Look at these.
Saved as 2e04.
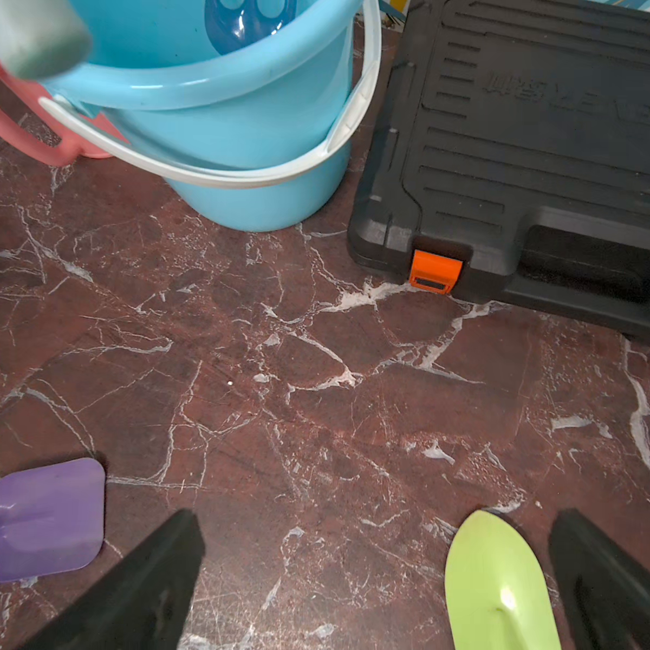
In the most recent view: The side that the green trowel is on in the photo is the right.
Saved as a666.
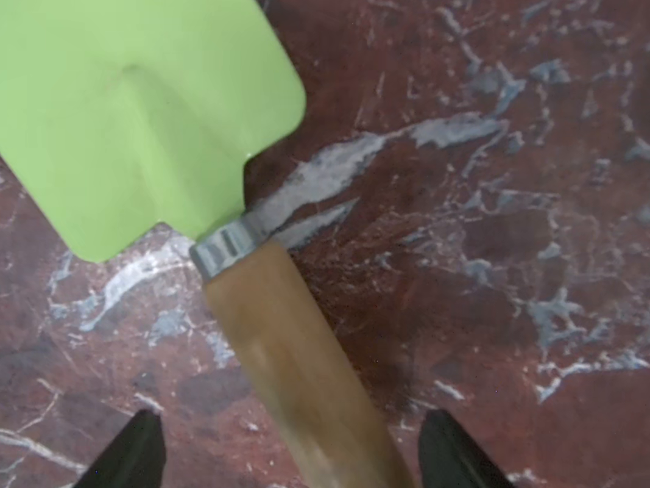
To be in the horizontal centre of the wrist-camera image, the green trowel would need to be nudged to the right.
